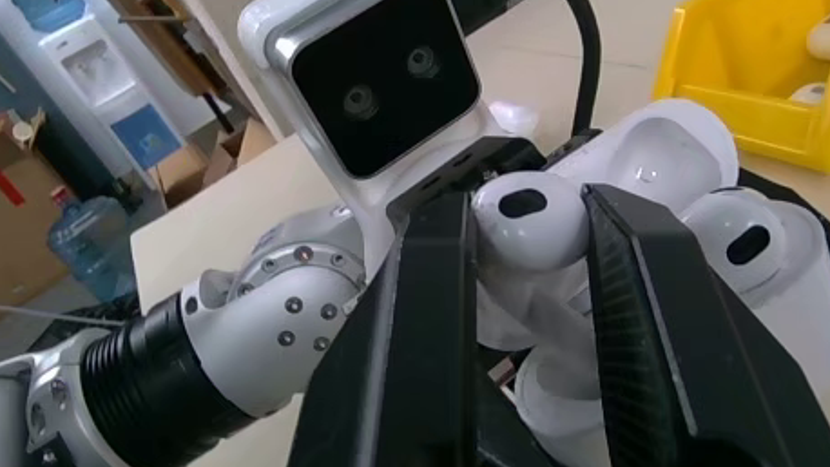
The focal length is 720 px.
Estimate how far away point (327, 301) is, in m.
0.243
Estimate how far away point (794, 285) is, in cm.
11.1
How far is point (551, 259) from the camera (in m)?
0.096
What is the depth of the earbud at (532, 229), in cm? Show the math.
Actual size ≈ 1.5 cm
Opposite edges: (522, 173), (541, 272)
Apparent size = sqrt((541 - 522)^2 + (272 - 173)^2) = 101 px
Depth = focal length * actual size / apparent size = 720 * 1.5 / 101 = 10.7 cm
